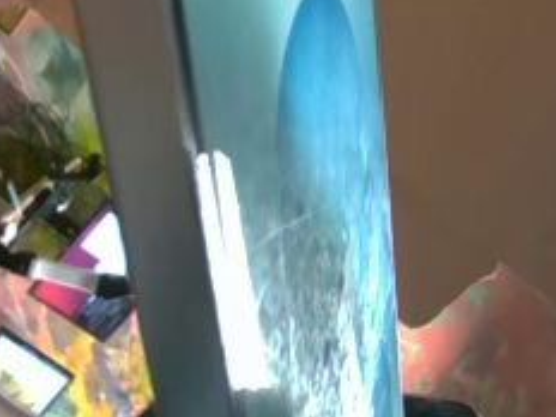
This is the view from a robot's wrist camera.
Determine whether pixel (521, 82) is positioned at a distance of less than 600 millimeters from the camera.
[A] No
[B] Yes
[A] No
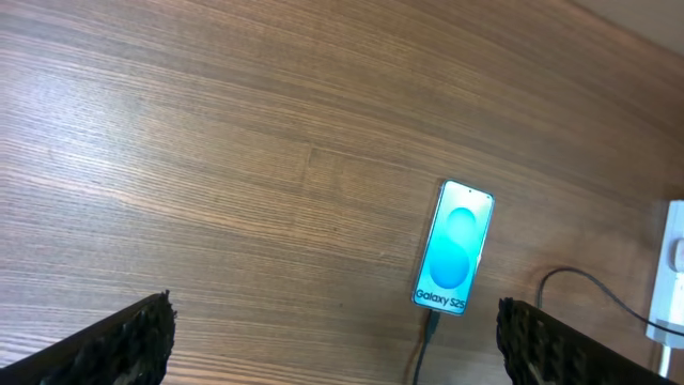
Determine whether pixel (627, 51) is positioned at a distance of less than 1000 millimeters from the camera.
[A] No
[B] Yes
[B] Yes
